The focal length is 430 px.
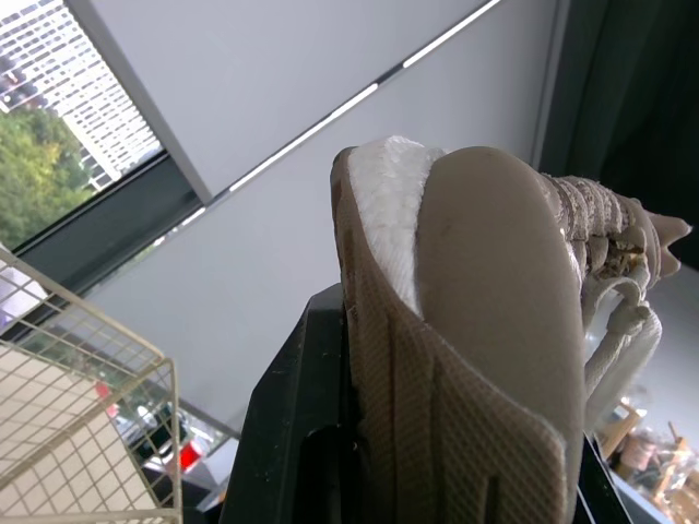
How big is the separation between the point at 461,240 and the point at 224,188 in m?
1.09

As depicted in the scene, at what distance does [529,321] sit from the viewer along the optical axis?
0.06m

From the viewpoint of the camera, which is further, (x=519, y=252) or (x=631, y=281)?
(x=631, y=281)

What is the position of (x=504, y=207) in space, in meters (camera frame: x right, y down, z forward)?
(0.024, -0.009, 0.069)

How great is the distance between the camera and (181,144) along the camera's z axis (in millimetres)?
948

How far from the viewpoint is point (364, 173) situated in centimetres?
7.7

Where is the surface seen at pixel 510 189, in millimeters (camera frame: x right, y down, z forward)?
(26, -12, 72)

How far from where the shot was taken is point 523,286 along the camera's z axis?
62mm

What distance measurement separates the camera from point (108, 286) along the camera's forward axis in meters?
1.00

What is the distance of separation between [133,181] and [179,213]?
12.4 centimetres

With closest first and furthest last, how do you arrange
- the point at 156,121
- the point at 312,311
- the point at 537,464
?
the point at 537,464 → the point at 312,311 → the point at 156,121

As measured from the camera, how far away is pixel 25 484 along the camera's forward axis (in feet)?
1.25

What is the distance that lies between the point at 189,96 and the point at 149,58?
103 mm

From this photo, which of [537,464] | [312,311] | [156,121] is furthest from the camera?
[156,121]

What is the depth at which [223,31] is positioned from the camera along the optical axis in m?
0.88

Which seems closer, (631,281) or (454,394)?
(454,394)

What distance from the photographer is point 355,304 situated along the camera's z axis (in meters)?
0.07

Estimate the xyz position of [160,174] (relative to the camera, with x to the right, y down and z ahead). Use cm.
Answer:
(-45.8, -20.8, 101.9)

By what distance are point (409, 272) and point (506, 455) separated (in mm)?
28

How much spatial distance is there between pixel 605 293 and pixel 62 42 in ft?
3.48

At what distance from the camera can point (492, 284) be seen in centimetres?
6.2

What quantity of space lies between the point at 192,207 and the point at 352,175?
106.4 cm

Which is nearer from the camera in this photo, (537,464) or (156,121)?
(537,464)
